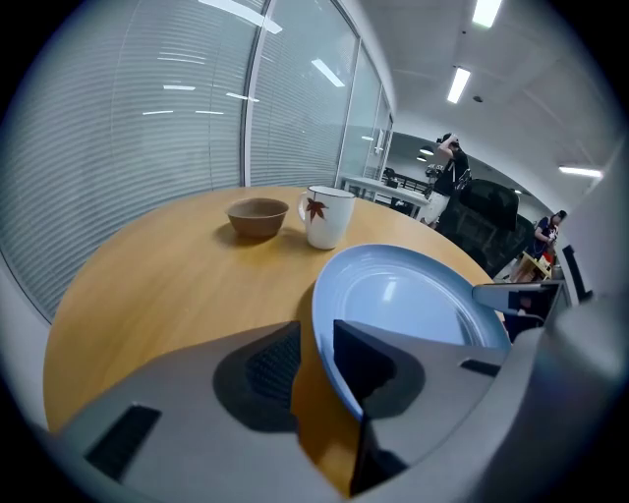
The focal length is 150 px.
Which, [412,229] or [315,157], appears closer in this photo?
[412,229]

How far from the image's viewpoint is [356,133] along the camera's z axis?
4.711 feet

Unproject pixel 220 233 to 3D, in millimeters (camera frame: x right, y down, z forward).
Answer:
(-176, -35, 251)

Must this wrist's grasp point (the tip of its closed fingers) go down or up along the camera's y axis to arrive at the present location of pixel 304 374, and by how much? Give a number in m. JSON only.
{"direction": "down", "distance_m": 0.044}

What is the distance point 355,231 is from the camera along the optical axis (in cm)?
33.8

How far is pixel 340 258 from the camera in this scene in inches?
6.66

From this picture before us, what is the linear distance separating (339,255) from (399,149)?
528.8 cm

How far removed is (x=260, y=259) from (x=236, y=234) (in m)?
0.095

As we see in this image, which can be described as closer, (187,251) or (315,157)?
(187,251)

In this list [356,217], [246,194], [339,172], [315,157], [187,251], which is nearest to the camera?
[187,251]

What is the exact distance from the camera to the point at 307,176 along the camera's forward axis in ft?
3.604

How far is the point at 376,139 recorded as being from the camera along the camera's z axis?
217.0 centimetres

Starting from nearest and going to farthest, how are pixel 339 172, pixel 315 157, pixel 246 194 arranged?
pixel 246 194 → pixel 315 157 → pixel 339 172

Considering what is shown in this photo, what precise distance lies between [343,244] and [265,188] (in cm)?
52.8

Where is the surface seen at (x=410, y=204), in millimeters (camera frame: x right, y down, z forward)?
(1705, -843, 2312)

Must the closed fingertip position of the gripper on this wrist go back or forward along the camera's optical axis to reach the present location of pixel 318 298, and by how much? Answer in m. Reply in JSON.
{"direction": "forward", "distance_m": 0.024}

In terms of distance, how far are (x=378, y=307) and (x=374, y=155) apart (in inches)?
123.40

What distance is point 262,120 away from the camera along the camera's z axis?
586mm

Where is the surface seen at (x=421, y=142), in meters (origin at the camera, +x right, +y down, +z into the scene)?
(3.095, -3.177, 3.172)

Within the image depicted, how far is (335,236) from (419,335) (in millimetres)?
178

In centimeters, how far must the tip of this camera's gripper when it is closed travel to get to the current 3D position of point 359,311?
5.2

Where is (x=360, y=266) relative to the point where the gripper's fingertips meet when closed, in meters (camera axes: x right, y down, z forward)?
(0.051, -0.034, 0.075)

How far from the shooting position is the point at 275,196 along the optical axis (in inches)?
19.96

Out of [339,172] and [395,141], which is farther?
[395,141]

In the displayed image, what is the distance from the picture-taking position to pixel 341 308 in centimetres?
14.1

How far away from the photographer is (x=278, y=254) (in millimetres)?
222

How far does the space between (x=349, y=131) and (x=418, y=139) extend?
11.770 feet
